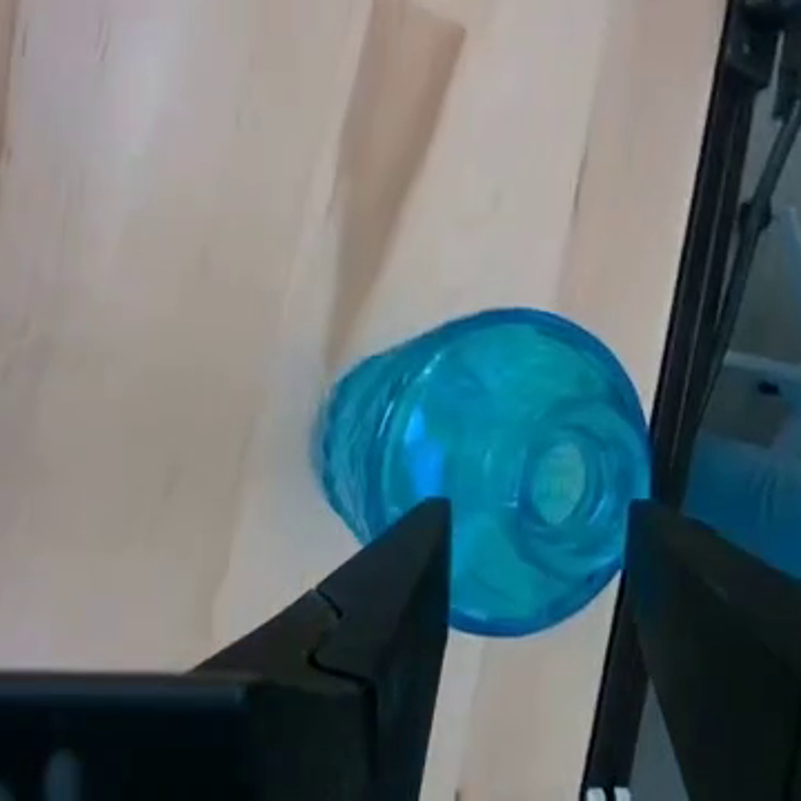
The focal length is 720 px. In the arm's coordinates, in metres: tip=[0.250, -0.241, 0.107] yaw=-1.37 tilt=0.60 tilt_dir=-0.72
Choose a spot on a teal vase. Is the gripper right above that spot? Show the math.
Teal vase: at (490, 468)
Where the gripper would land: (343, 475)
Offset right in the picture ≈ 0.008 m
Offset up in the picture ≈ 0.008 m
Picture right, in the arm's axes = (cos(yaw), sin(yaw)) = (cos(-1.37), sin(-1.37)) = (0.199, -0.980)
Picture up, in the arm's axes = (-sin(yaw), cos(yaw)) = (0.980, 0.199)
Move = offset right * picture right + offset up * picture up = 0.008 * (0.199, -0.980) + 0.008 * (0.980, 0.199) = (0.009, -0.006) m
Goal = tip + move = (0.250, -0.241) + (0.009, -0.006) = (0.259, -0.247) m
Distance to move = sqrt(0.009^2 + (-0.006)^2) = 0.011 m
Lined up (within 0.02 m)? 0.011 < 0.02, so yes
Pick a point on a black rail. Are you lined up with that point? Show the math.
Black rail: at (668, 401)
Where the gripper would land: (343, 475)
Offset right in the picture ≈ 0.129 m
Offset up in the picture ≈ 0.022 m
Picture right, in the arm's axes = (cos(yaw), sin(yaw)) = (cos(-1.37), sin(-1.37)) = (0.199, -0.980)
Picture up, in the arm's axes = (-sin(yaw), cos(yaw)) = (0.980, 0.199)
Move = offset right * picture right + offset up * picture up = 0.129 * (0.199, -0.980) + 0.022 * (0.980, 0.199) = (0.047, -0.122) m
Goal = tip + move = (0.250, -0.241) + (0.047, -0.122) = (0.297, -0.363) m
Distance to move = sqrt(0.047^2 + (-0.122)^2) = 0.131 m
Lined up (within 0.02 m)? 0.131 >= 0.02, so no
